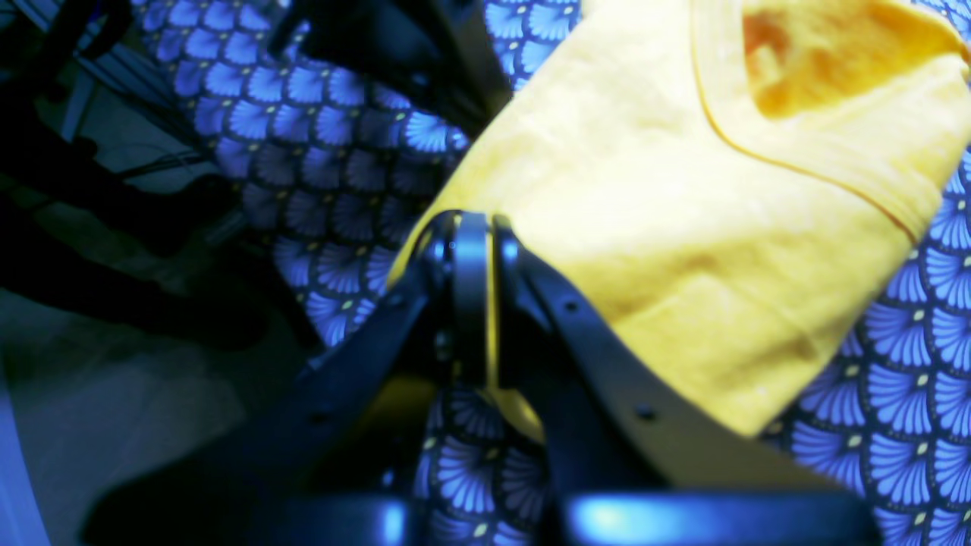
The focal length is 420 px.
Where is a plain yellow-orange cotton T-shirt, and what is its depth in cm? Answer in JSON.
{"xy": [716, 158], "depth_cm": 13.1}
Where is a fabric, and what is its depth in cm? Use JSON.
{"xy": [328, 167], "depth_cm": 22.3}
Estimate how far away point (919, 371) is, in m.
0.162
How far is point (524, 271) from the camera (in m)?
0.092
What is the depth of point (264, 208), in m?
0.220
